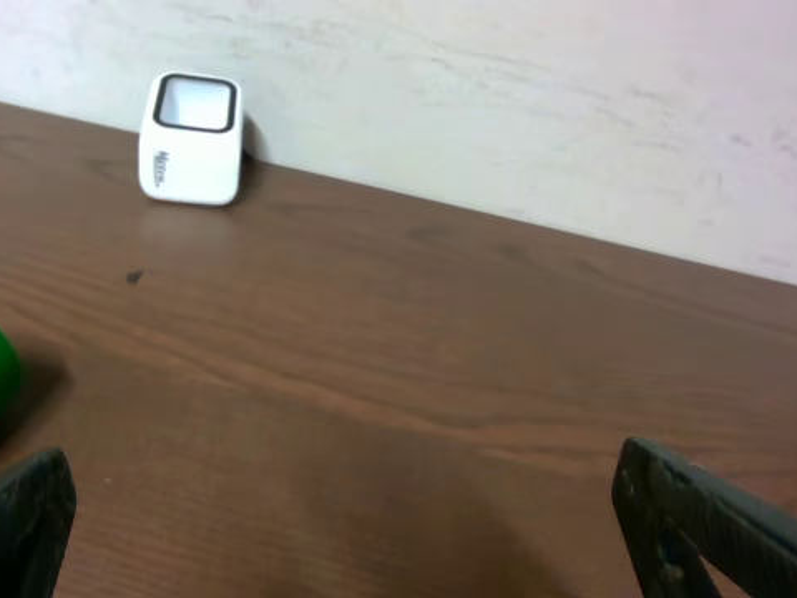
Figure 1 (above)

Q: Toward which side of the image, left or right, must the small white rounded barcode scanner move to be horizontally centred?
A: right
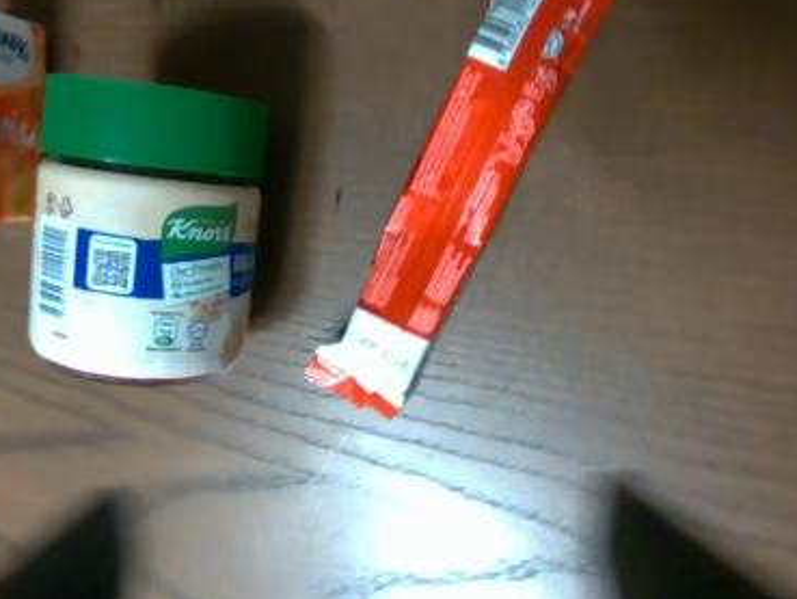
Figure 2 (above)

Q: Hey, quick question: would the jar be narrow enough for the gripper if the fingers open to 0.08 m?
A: Yep.
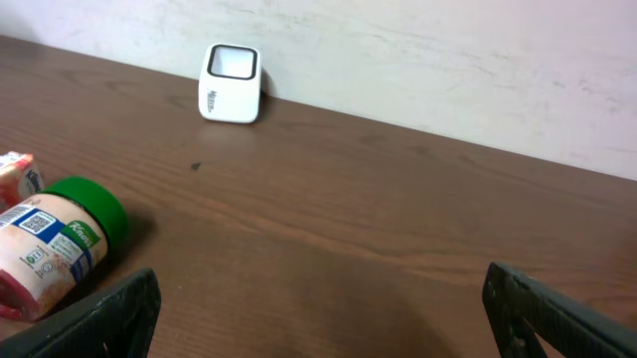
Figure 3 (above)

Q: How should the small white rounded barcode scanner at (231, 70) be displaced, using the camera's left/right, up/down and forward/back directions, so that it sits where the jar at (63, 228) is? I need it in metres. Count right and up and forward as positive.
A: (-0.037, -0.198, -0.282)
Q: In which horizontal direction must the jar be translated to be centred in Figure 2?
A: right
